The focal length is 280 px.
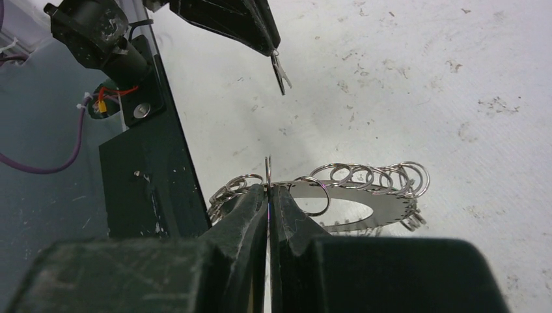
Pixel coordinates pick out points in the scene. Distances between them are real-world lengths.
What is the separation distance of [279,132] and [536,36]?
32.4 centimetres

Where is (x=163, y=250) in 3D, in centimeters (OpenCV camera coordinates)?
(-1.3, 1.1, 3.3)

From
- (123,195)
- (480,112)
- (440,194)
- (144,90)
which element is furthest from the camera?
(144,90)

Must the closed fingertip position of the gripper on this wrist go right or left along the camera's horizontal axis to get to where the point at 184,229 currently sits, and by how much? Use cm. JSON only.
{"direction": "left", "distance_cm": 10.6}

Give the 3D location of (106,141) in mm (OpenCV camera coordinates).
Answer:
(-266, -24, 445)

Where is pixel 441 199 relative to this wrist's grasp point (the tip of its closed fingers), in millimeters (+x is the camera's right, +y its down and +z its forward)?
(172, 26, 134)

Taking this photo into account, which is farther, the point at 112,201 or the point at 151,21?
the point at 151,21

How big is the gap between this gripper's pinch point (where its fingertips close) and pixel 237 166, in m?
0.218

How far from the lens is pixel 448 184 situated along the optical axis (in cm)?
28.8

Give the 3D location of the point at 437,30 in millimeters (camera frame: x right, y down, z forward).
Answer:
(217, -165, 370)

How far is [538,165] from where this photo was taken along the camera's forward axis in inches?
10.76

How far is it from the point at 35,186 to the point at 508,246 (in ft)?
2.043

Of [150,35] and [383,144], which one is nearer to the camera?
[383,144]

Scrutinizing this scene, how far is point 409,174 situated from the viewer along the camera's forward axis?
302 millimetres

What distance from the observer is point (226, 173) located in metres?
0.363

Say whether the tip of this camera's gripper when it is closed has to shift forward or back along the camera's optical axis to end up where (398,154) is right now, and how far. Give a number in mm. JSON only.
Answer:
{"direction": "forward", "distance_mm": 165}

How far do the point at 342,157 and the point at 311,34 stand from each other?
212 millimetres

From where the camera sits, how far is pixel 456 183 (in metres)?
0.286

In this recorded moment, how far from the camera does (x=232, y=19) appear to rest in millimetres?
219

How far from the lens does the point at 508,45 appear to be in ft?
1.101

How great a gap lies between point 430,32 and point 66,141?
1.916 ft

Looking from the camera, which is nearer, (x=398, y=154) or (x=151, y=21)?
(x=398, y=154)

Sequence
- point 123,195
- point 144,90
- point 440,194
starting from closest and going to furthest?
point 440,194 → point 123,195 → point 144,90

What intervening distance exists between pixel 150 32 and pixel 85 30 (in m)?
0.203

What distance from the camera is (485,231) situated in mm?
262

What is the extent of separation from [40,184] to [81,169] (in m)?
0.077

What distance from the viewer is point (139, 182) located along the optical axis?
391 mm
